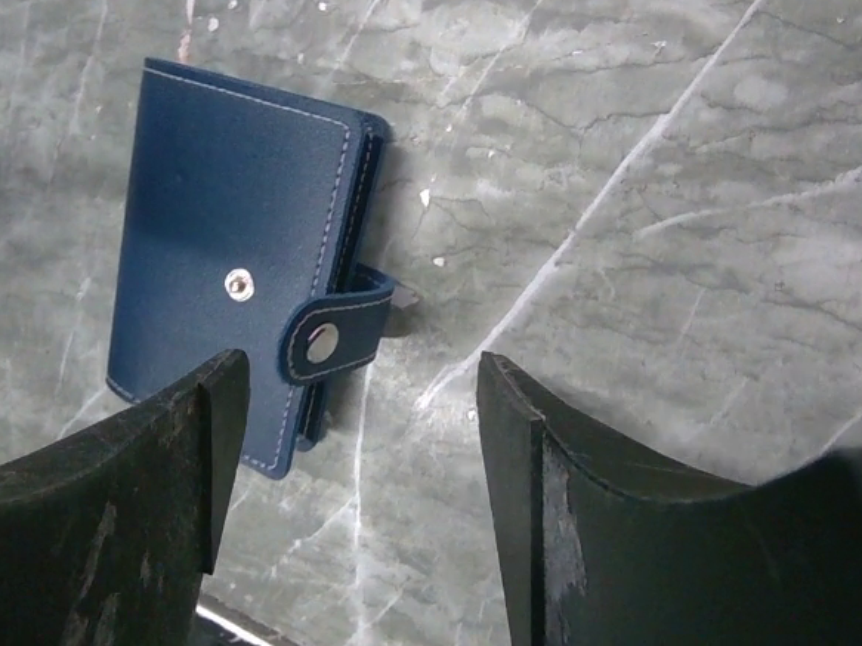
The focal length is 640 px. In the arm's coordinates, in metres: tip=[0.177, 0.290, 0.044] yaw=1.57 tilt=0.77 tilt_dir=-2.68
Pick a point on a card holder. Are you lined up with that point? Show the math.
Card holder: at (256, 157)
Going straight down, the gripper lands at: (417, 332)
Gap right in the image ≈ -0.035 m
Gap up in the image ≈ 0.048 m
Image right, in the arm's axes = (cos(yaw), sin(yaw)) = (cos(1.57), sin(1.57)) = (0.001, 1.000)
Image up, in the arm's axes = (-sin(yaw), cos(yaw)) = (-1.000, 0.001)
Move = gap right × image right + gap up × image up = -0.035 × (0.001, 1.000) + 0.048 × (-1.000, 0.001) = (-0.048, -0.035) m
Target = tip + move = (0.177, 0.290) + (-0.048, -0.035) = (0.129, 0.255) m
Distance to move = √((-0.048)² + (-0.035)²) = 0.059 m
Lined up (within 0.02 m)? 0.059 ≥ 0.02, so no
